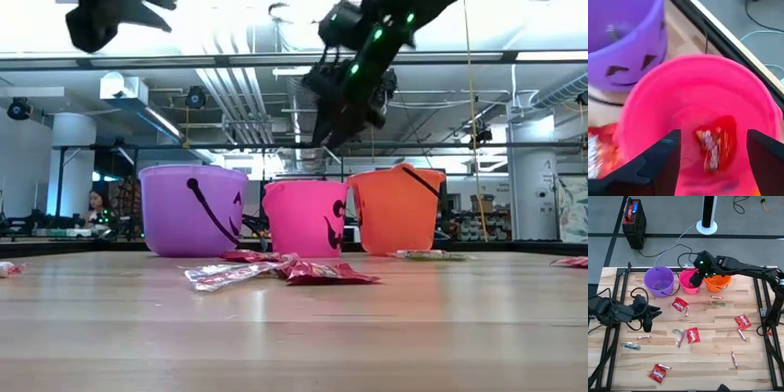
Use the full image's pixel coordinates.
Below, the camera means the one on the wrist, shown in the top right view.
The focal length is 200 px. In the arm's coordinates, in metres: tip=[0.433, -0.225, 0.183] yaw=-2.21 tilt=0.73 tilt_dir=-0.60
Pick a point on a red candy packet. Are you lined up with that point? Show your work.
Red candy packet: at (713, 143)
Where the gripper would land if lowered vertically: (713, 164)
Error right in the picture ≈ 0.001 m
Error up in the picture ≈ 0.028 m
Picture right, in the arm's axes = (cos(yaw), sin(yaw)) = (cos(-2.21), sin(-2.21)) = (-0.597, -0.803)
Picture up, in the arm's axes = (-sin(yaw), cos(yaw)) = (0.803, -0.597)
Move = error right × picture right + error up × picture up = 0.001 × (-0.597, -0.803) + 0.028 × (0.803, -0.597) = (0.022, -0.018) m
New position = tip + move = (0.433, -0.225) + (0.022, -0.018) = (0.455, -0.243) m
Length of the move = √(0.022² + (-0.018)²) = 0.028 m
Lined up (within 0.02 m)? 0.028 ≥ 0.02, so no
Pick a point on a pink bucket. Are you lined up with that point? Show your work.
Pink bucket: at (696, 84)
Where the gripper would land if lowered vertically: (713, 164)
Error right in the picture ≈ -0.021 m
Error up in the picture ≈ 0.092 m
Picture right, in the arm's axes = (cos(yaw), sin(yaw)) = (cos(-2.21), sin(-2.21)) = (-0.597, -0.803)
Picture up, in the arm's axes = (-sin(yaw), cos(yaw)) = (0.803, -0.597)
Move = error right × picture right + error up × picture up = -0.021 × (-0.597, -0.803) + 0.092 × (0.803, -0.597) = (0.086, -0.038) m
New position = tip + move = (0.433, -0.225) + (0.086, -0.038) = (0.519, -0.263) m
Length of the move = √(0.086² + (-0.038)²) = 0.094 m
Lined up (within 0.02 m)? 0.094 ≥ 0.02, so no
